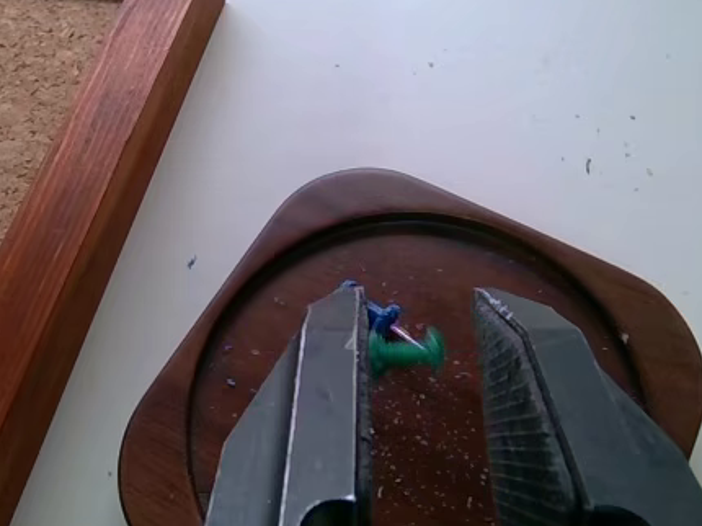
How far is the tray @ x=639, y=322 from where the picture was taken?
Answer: Around 128 millimetres
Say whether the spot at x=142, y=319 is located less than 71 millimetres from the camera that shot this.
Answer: No
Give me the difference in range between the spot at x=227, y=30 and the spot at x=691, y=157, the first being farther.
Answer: Around 25 millimetres
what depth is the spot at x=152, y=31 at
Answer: Around 162 millimetres
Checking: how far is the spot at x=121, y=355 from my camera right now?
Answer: Around 139 millimetres
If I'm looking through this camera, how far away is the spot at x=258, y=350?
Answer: Around 128 millimetres
